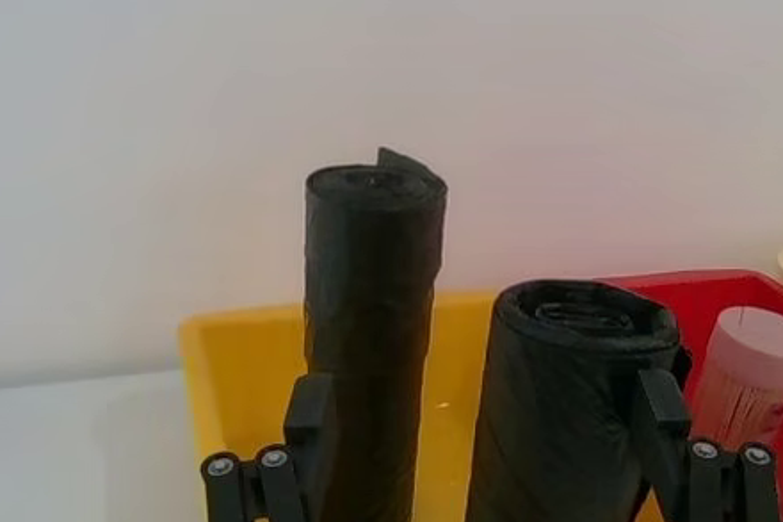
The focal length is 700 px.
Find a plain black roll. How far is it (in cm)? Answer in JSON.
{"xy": [374, 216], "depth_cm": 22.6}
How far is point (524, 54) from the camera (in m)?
0.407
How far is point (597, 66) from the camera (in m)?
0.430
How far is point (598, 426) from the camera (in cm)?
18.1
